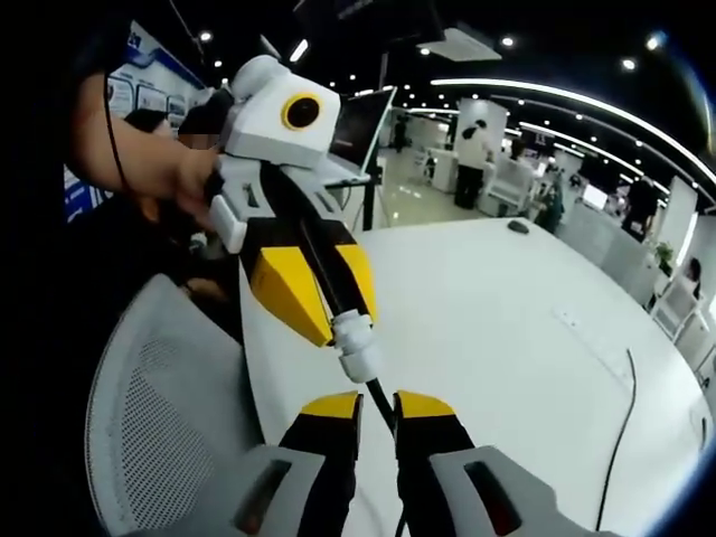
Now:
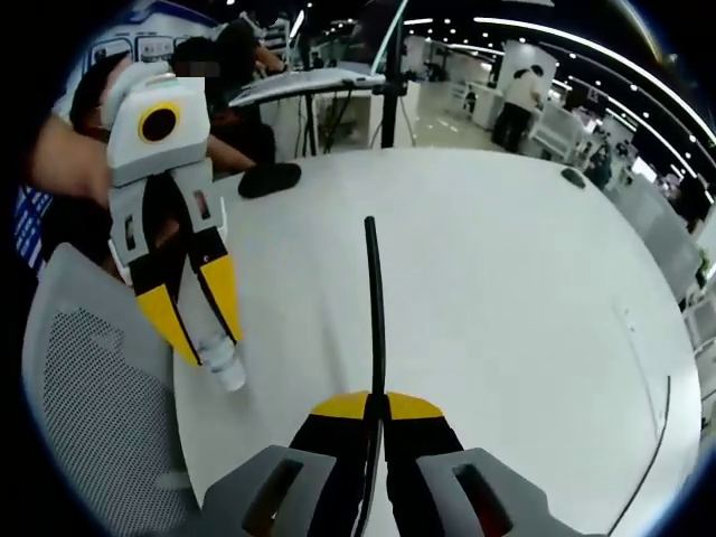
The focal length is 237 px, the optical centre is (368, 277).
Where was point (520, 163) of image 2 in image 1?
[474, 226]
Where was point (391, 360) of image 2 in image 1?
[400, 355]
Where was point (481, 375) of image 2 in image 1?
[454, 358]
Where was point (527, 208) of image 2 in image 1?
[476, 261]
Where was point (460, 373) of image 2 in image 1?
[441, 358]
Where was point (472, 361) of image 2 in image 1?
[447, 352]
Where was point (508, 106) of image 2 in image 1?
[462, 169]
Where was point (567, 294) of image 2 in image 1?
[509, 310]
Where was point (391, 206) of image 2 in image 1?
[382, 272]
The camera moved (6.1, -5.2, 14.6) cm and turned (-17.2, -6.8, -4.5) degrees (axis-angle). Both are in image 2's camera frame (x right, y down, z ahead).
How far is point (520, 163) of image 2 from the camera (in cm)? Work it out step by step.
Same point in image 1: (474, 226)
Lens distortion: too large to triangulate
Depth by eye ≈ 47.2 cm
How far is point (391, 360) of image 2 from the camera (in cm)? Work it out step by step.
Same point in image 1: (400, 355)
Lens distortion: small
Corrected for the turn = (400, 355) rotated by (17.2, 6.8, 4.5) degrees = (424, 285)
Shift in y = 285 − 360 = -75 px
Pixels from centre = 285 − 277 = 8 px
Depth = (focal length × move down − pixels from centre × move ahead) / shift = (237 × (-5.2) − 8 × 14.6) / (-75) = (-1232.4 − 116.8) / (-75) = -1349.2 / (-75) = 18.0 cm
